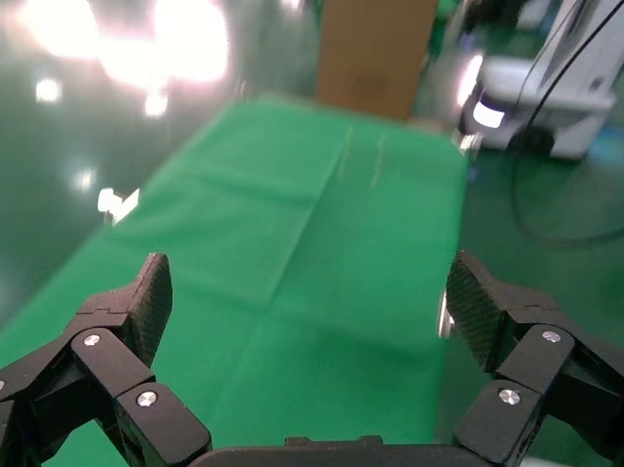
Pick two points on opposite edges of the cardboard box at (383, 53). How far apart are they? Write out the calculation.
Real span ≈ 41.7 cm
Edge pixels: (321, 41), (423, 61)
Apparent span = √((423 − 321)² + (61 − 41)²) = 104 px
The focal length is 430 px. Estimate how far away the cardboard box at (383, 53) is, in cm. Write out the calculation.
Distance = focal length × real span ÷ apparent span = 430 × 41.7 ÷ 104 = 172.4 cm
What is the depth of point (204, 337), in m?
0.62
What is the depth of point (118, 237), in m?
0.76
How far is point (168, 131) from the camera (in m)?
2.51
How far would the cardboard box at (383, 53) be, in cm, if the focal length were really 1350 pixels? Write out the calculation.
Distance = focal length × real span ÷ apparent span = 1350 × 41.7 ÷ 104 = 541.3 cm
